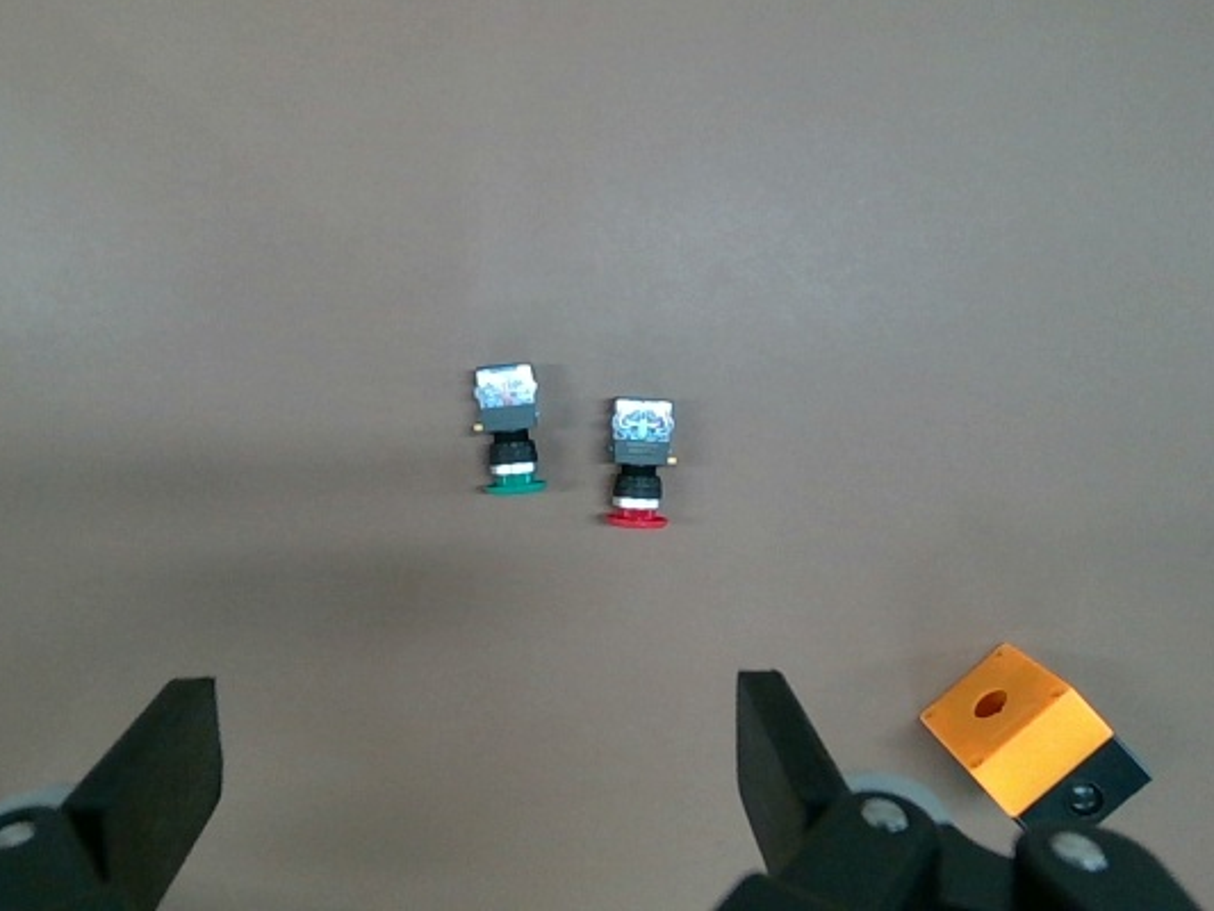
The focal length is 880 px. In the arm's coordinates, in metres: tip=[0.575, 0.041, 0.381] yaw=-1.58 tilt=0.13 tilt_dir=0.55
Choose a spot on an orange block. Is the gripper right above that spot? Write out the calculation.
Orange block: at (1014, 727)
Going straight down, the gripper lands at: (554, 457)
Error right in the image ≈ 0.250 m
Error up in the image ≈ -0.141 m
Image right, in the arm's axes = (cos(yaw), sin(yaw)) = (cos(-1.58), sin(-1.58)) = (-0.009, -1.000)
Image up, in the arm's axes = (-sin(yaw), cos(yaw)) = (1.000, -0.009)
Move = error right * image right + error up * image up = 0.250 * (-0.009, -1.000) + (-0.141) * (1.000, -0.009) = (-0.143, -0.249) m
Target = tip + move = (0.575, 0.041) + (-0.143, -0.249) = (0.432, -0.208) m
Distance to move = sqrt((-0.143)^2 + (-0.249)^2) = 0.287 m
Lined up (within 0.02 m)? 0.287 >= 0.02, so no
